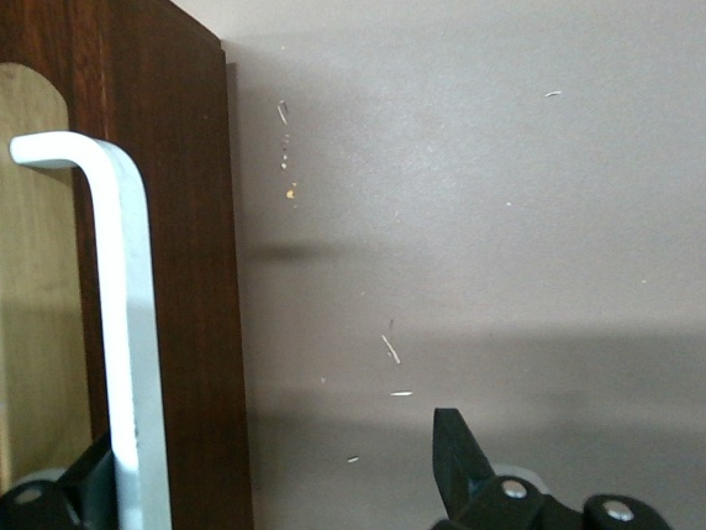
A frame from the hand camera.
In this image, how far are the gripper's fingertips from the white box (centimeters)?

I don't see a white box.

how far sideways is the white bar handle at <130, 345> from the tool tip
In centimeters, please.

left 3.9 centimetres

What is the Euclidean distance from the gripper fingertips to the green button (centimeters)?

I can't answer that: there isn't a green button in the photo.

